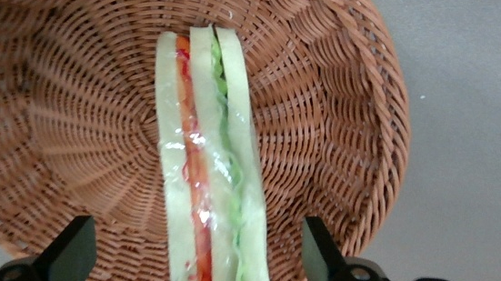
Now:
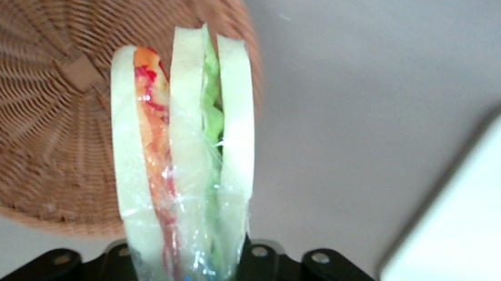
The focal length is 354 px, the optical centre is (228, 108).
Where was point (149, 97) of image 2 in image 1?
moved
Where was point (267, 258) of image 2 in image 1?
on the gripper
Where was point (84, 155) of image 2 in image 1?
[148, 216]
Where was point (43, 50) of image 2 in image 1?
[127, 101]
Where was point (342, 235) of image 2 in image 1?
out of view
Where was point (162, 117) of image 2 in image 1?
moved
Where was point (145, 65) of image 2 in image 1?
moved
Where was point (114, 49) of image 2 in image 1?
hidden
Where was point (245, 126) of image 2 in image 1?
moved
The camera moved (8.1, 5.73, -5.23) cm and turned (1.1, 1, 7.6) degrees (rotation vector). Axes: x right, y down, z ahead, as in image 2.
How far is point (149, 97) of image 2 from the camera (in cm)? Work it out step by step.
Same point in image 1: it moved, so can't triangulate
Depth: about 10.8 cm
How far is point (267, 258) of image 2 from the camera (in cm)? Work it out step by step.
Same point in image 1: it moves with the camera, so can't triangulate
Depth: about 11.1 cm
